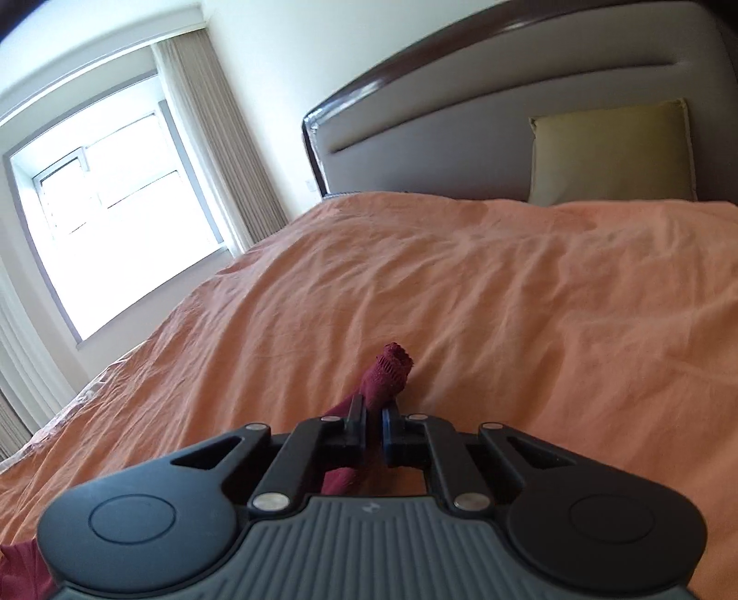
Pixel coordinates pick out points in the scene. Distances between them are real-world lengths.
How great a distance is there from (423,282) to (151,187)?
3.39 meters

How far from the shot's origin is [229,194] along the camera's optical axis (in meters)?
2.30

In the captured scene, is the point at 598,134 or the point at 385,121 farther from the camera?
the point at 385,121

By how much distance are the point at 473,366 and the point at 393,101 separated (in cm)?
114.2

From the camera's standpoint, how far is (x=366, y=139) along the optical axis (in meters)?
1.22

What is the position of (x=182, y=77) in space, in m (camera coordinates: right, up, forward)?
(-1.483, 1.893, 1.859)

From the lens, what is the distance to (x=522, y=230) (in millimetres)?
305

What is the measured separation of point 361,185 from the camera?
1350mm

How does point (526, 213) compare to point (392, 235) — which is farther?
point (392, 235)

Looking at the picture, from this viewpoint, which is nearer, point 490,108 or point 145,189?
point 490,108

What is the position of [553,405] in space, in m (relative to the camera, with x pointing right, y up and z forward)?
(0.094, -0.044, 0.156)

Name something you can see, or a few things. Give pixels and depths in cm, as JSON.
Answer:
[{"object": "headboard", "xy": [461, 125], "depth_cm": 87.1}]

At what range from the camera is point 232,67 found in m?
1.88

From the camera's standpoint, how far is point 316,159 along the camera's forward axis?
4.958ft

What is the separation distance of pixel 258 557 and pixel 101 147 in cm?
378.8

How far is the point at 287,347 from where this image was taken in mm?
289

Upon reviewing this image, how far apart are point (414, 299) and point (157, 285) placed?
8.774 ft

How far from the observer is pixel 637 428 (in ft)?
0.37
